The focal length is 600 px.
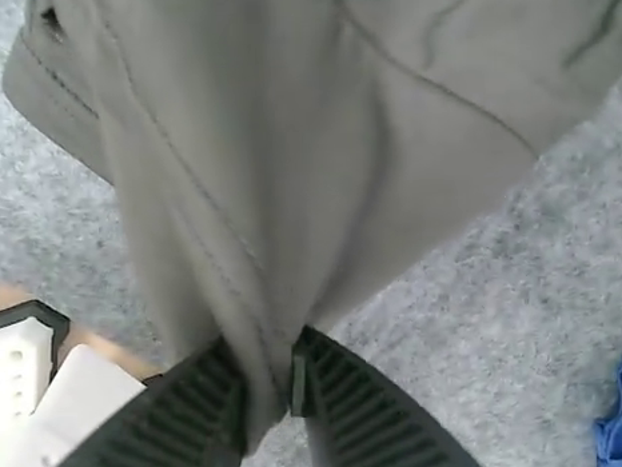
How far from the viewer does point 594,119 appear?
212 mm

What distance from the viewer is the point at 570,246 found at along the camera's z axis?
9.04 inches

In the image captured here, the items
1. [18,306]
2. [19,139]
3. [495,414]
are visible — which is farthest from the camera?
[495,414]

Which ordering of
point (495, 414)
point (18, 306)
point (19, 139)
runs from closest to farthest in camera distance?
point (19, 139) < point (18, 306) < point (495, 414)

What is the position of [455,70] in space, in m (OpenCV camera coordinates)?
(0.045, -0.051, 0.186)

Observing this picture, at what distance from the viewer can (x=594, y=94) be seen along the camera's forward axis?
0.198 m

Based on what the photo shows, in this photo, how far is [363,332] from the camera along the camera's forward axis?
0.239 metres

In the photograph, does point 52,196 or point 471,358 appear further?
point 471,358

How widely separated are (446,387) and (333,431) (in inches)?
6.33

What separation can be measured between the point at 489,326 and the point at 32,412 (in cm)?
17.0

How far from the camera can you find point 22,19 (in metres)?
0.193

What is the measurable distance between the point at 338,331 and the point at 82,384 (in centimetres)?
9.6

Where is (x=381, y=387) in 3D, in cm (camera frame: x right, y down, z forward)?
(1.3, 2.8, 11.0)

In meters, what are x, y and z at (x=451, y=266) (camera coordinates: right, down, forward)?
(0.054, 0.013, 0.230)

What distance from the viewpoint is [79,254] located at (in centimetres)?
22.2

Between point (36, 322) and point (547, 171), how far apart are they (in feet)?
0.647

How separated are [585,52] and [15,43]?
18.0cm

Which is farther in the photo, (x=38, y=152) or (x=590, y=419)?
(x=590, y=419)

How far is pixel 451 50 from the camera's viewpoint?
18.5cm

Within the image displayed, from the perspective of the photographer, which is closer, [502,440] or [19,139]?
[19,139]

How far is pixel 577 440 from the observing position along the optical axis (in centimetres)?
26.5

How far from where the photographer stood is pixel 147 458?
90 millimetres
